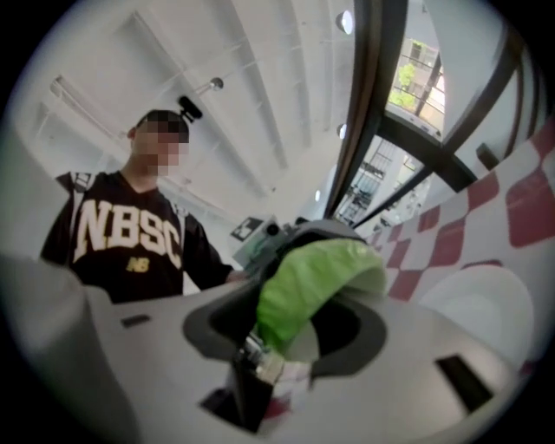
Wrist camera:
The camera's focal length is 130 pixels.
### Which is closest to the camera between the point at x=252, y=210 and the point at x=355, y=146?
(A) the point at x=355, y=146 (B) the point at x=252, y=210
(A)

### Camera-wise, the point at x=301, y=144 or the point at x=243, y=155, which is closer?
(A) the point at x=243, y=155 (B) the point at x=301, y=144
(A)

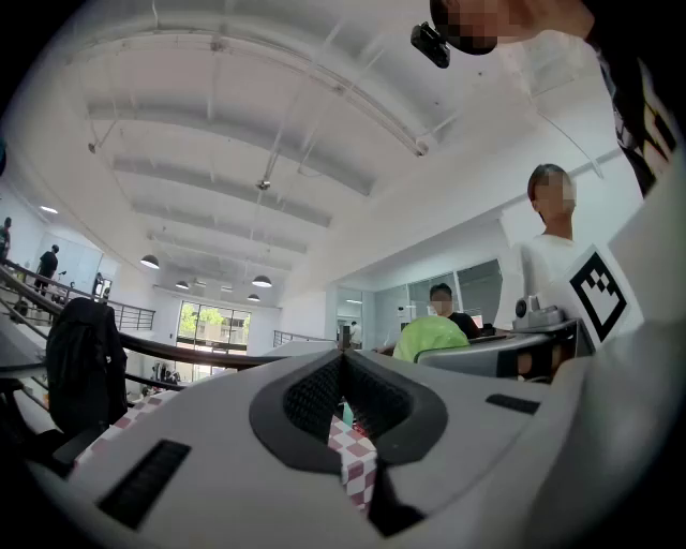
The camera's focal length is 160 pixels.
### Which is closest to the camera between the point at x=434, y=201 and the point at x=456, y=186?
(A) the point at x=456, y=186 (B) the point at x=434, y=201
(A)

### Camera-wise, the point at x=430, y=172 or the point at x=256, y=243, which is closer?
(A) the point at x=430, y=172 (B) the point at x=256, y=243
(A)

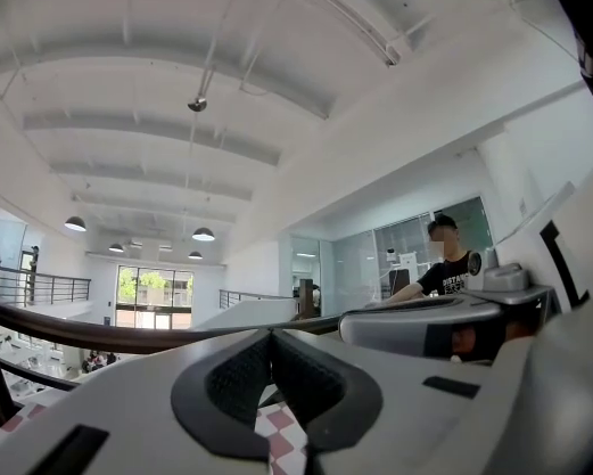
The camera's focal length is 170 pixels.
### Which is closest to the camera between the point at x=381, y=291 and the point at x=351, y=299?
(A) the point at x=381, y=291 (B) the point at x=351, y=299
(A)

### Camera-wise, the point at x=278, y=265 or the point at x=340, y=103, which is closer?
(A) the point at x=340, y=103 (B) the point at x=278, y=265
(A)

